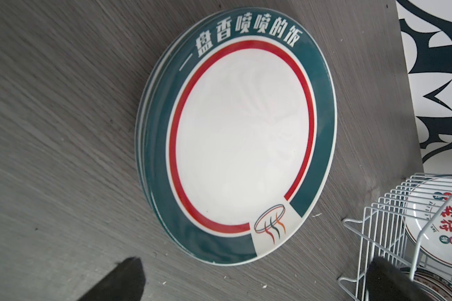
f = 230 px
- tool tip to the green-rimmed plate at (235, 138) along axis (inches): 4.6
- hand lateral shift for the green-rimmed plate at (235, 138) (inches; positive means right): -0.5
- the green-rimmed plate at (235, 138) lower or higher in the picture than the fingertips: higher
